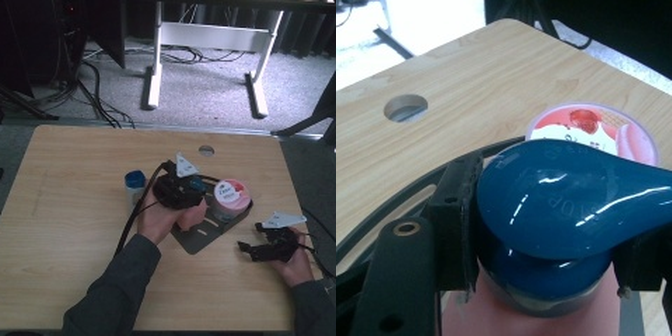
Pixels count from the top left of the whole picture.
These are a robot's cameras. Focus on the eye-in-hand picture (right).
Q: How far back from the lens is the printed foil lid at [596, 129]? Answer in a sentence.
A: Judging by eye, the printed foil lid at [596, 129] is 23.0 centimeters from the camera.
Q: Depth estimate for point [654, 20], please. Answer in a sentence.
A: The z-distance from the camera to point [654, 20] is 108.4 centimeters.
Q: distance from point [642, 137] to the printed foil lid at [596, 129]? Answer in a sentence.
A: The vector from point [642, 137] to the printed foil lid at [596, 129] has a length of 3.4 centimeters.
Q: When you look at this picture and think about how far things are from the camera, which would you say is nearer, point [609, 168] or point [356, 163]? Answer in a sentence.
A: When point [609, 168] and point [356, 163] are compared by distance to the camera, the closer is point [609, 168].
